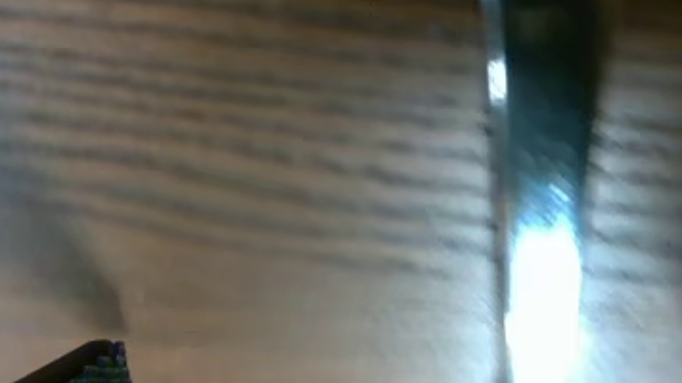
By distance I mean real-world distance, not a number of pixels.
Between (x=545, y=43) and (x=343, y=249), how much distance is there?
41 millimetres

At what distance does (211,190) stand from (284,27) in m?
0.027

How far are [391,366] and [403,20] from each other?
0.205ft

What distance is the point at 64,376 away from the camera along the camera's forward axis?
8.6 centimetres

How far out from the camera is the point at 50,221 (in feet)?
0.311

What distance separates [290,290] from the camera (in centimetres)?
9.8

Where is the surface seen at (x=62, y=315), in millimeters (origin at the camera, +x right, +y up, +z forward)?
(-44, -20, 108)

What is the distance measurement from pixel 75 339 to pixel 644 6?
101 millimetres

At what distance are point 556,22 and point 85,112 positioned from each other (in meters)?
0.059

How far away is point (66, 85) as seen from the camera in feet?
0.262

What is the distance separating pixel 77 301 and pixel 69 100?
38 mm

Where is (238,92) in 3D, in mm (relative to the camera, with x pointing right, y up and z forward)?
(-12, 12, 77)

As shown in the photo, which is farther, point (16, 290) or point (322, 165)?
point (16, 290)

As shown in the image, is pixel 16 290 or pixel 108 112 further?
pixel 16 290

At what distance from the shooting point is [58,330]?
0.362ft

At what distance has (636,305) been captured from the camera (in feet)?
0.303

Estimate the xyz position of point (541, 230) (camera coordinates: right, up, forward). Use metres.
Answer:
(0.028, -0.006, 0.085)

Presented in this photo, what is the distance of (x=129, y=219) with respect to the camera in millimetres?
93

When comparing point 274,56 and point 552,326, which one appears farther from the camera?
point 552,326

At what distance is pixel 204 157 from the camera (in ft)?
0.277

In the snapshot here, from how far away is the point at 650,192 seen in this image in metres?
0.079
